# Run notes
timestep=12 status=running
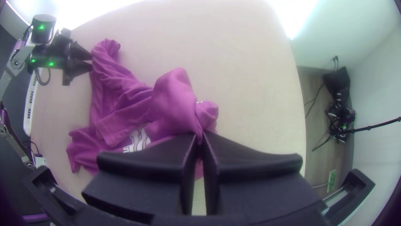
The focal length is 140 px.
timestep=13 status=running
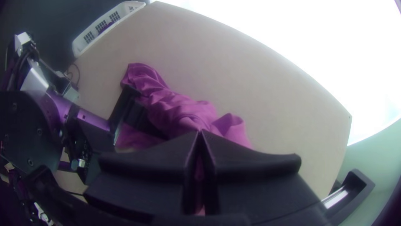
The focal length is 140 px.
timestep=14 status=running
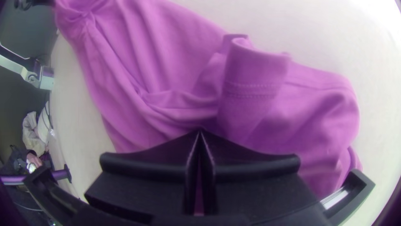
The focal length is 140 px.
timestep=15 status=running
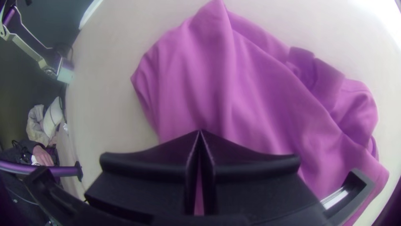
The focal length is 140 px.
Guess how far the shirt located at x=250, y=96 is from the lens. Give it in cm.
Seen from the camera, the shirt located at x=250, y=96 lies at a depth of 10.2 cm.

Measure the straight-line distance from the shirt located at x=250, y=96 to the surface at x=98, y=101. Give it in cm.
The direct distance between the shirt located at x=250, y=96 and the surface at x=98, y=101 works out to 27.3 cm.

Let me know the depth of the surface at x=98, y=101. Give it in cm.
Measured from the camera, the surface at x=98, y=101 is 23.3 cm away.

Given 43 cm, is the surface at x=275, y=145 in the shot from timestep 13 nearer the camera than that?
Yes.

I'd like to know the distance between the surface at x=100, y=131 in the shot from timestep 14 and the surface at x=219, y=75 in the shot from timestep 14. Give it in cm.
The real-world distance between the surface at x=100, y=131 in the shot from timestep 14 and the surface at x=219, y=75 in the shot from timestep 14 is approximately 18.3 cm.

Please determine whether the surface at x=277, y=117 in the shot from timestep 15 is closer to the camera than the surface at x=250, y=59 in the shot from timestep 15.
Yes.

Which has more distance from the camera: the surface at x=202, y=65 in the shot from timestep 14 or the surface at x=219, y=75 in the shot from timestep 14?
Of the surface at x=219, y=75 in the shot from timestep 14 and the surface at x=202, y=65 in the shot from timestep 14, the one sitting further away is the surface at x=202, y=65 in the shot from timestep 14.

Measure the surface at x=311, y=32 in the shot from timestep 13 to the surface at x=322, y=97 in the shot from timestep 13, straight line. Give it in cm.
The direct distance between the surface at x=311, y=32 in the shot from timestep 13 and the surface at x=322, y=97 in the shot from timestep 13 works out to 25.3 cm.

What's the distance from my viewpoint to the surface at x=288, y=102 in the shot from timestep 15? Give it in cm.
By my estimate, the surface at x=288, y=102 in the shot from timestep 15 is 8.9 cm from the camera.

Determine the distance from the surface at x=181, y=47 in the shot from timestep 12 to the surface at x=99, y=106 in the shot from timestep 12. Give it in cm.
Straight-line distance, the surface at x=181, y=47 in the shot from timestep 12 to the surface at x=99, y=106 in the shot from timestep 12: 23.9 cm.

